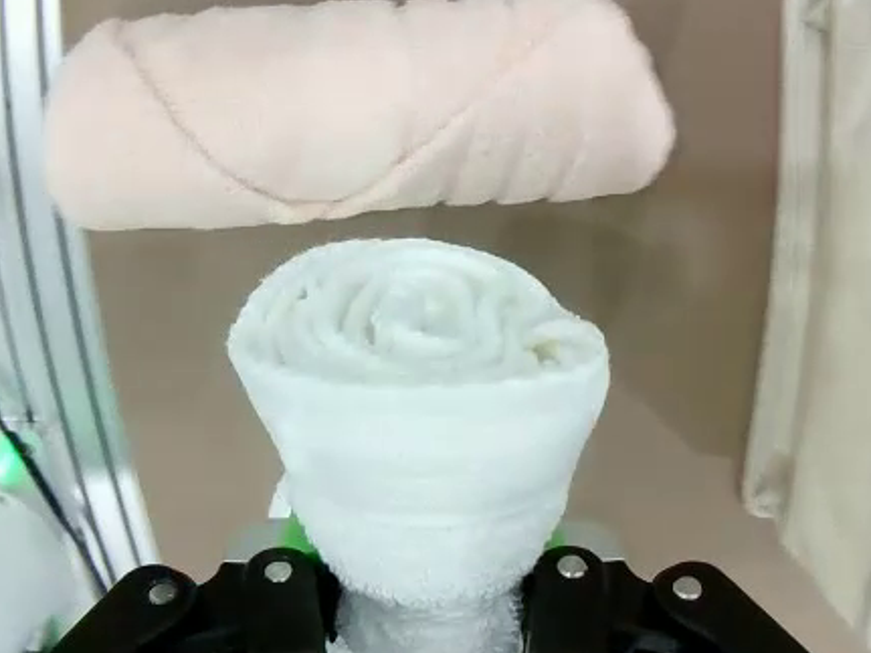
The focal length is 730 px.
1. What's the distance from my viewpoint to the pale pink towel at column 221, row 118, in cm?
That's 22.1 cm.
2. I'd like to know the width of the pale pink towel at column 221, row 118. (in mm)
Something like 72 mm.
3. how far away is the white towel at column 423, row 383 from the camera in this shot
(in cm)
The camera is 9.7 cm from the white towel at column 423, row 383.
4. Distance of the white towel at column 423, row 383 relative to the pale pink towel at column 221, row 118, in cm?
Estimated: 15.8 cm.
